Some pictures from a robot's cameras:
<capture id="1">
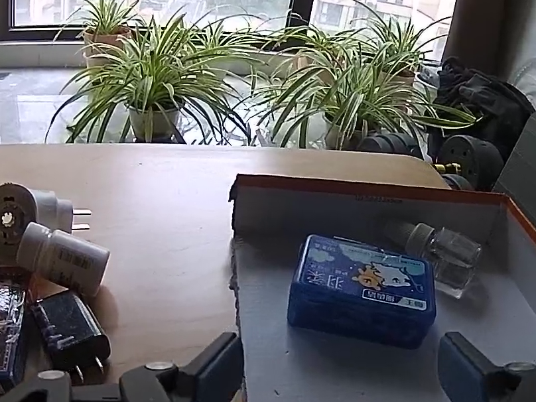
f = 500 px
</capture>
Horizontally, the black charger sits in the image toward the left.
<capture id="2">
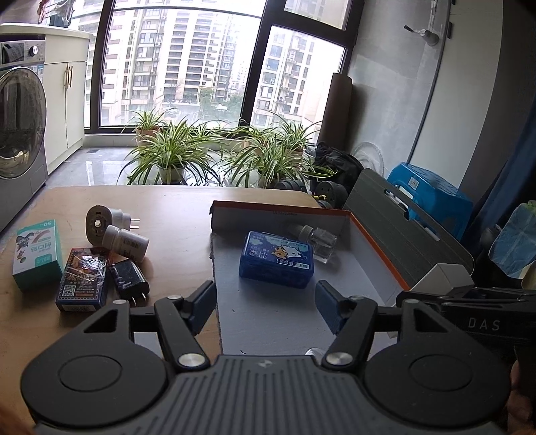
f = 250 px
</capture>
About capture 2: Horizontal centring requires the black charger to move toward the right.
